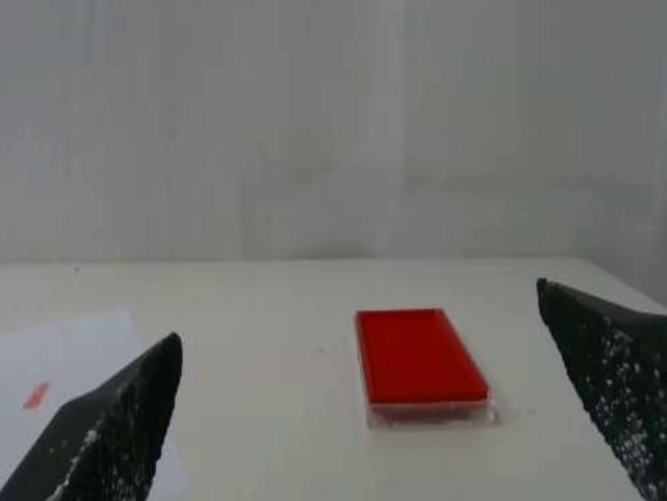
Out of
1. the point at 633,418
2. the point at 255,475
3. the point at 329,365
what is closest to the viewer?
the point at 633,418

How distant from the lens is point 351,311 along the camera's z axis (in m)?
0.464

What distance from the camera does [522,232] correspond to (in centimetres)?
61.1

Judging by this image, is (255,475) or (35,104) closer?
(255,475)

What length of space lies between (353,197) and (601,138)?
0.338 m

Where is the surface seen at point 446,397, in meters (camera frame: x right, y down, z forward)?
(0.078, 0.076, 0.304)

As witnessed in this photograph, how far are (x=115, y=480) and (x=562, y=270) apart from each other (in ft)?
1.949

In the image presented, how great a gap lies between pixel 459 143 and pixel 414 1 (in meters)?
0.148

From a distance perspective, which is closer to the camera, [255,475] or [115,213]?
[255,475]

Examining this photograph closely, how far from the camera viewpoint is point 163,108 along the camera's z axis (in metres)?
0.568

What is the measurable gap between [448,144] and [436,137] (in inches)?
0.69

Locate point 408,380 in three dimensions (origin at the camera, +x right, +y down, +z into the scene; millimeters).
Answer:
(57, 73, 331)

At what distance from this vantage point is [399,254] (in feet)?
2.011

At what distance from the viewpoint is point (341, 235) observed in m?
0.606

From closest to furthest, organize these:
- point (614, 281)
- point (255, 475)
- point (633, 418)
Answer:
point (633, 418) → point (255, 475) → point (614, 281)

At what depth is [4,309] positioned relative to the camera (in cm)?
47.2

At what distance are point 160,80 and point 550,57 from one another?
0.503m

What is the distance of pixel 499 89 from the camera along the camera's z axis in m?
0.573

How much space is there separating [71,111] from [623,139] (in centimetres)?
73.0

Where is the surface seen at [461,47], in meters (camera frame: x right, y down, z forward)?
(0.164, -0.195, 0.562)

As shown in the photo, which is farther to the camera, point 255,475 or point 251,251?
point 251,251

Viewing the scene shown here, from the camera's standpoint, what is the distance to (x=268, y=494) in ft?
0.825

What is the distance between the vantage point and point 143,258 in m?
0.605
